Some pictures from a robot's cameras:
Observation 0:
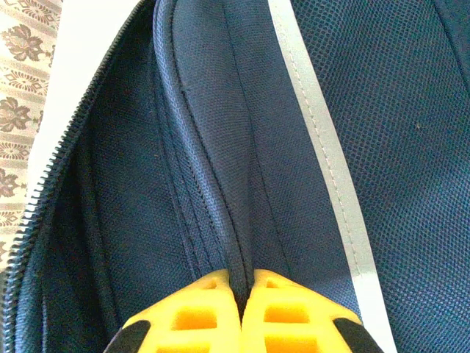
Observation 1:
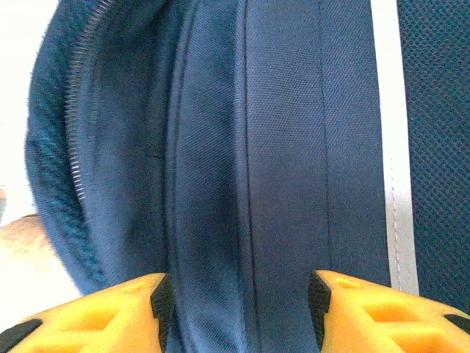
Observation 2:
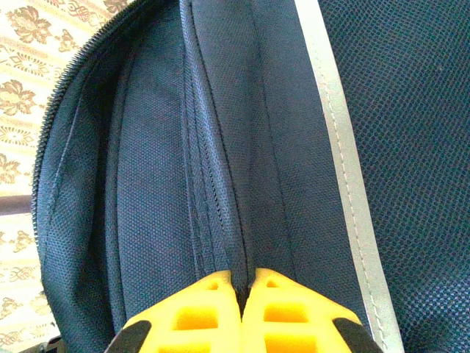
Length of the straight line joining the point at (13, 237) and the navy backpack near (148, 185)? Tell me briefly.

About 62.6 cm apart.

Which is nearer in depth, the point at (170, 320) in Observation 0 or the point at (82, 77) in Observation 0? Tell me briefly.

The point at (170, 320) in Observation 0 is closer.

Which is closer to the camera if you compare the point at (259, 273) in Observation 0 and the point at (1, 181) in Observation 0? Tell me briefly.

the point at (259, 273) in Observation 0

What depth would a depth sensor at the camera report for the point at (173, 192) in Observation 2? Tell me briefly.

11.8 cm from the camera.

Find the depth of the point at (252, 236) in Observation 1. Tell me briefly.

10.5 cm or so.

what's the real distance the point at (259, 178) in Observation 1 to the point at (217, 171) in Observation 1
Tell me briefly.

I get 1.9 cm.

